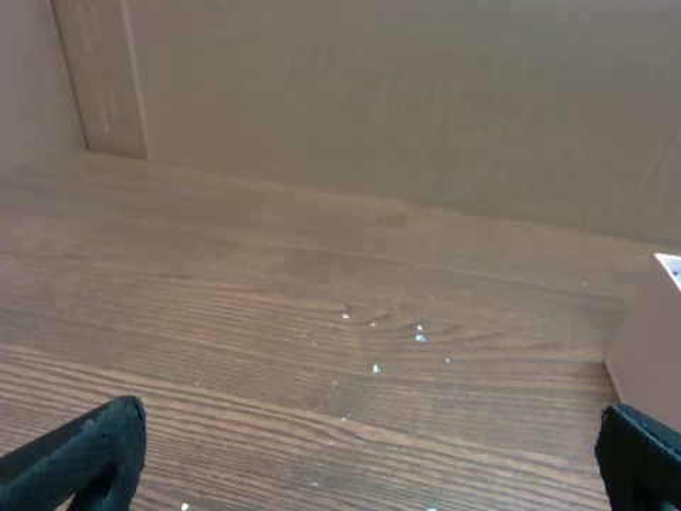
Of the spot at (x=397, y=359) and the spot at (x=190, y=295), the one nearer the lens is the spot at (x=397, y=359).
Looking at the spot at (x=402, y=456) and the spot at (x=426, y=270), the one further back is the spot at (x=426, y=270).
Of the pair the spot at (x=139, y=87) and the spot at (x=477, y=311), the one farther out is the spot at (x=139, y=87).
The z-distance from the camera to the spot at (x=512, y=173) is 55 centimeters.
